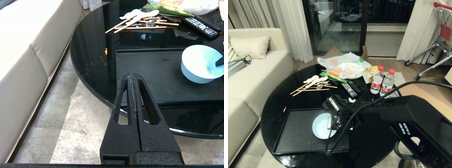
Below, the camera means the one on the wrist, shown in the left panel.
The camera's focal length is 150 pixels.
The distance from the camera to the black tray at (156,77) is 48.5 centimeters.
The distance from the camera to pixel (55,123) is 87.2 centimeters.
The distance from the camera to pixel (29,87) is 73.9 centimeters.
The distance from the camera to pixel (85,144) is 78.0 centimeters.
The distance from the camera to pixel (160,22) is 71.9 centimeters.
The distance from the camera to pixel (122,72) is 50.8 centimeters.
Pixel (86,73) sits 50.9 centimeters from the camera.
